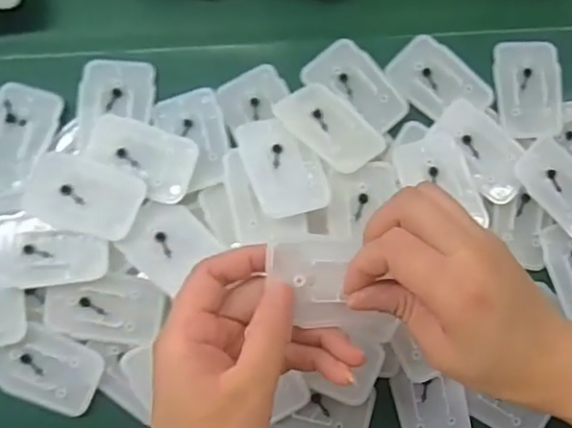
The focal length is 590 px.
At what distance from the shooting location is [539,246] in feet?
1.205

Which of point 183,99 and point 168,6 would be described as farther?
point 168,6

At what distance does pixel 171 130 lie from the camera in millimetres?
410

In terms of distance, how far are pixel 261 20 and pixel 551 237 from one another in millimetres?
263

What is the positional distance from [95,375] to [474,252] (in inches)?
10.21

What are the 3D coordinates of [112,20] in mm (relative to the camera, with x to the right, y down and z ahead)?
(-113, -133, 462)

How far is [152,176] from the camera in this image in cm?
39.8

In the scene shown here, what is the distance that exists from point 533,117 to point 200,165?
219mm

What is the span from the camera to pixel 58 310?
1.322ft

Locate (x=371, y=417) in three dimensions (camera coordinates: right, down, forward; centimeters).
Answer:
(5.6, 13.2, 37.1)

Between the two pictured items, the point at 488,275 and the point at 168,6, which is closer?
the point at 488,275

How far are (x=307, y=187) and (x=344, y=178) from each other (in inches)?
0.94

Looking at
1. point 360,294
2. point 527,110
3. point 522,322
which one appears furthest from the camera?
point 527,110

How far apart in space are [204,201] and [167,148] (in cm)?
4.0

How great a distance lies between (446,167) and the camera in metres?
0.370

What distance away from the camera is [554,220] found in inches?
14.44

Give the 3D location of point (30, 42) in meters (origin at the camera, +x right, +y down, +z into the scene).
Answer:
(-0.161, -0.111, 0.449)

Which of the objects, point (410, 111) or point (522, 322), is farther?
point (410, 111)

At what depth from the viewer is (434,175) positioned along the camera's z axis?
0.369 m

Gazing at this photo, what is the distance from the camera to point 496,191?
0.369m

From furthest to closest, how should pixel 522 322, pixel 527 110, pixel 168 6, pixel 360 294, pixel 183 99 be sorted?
pixel 168 6 > pixel 183 99 > pixel 527 110 > pixel 360 294 > pixel 522 322

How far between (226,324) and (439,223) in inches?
4.41

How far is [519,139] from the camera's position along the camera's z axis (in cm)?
37.5
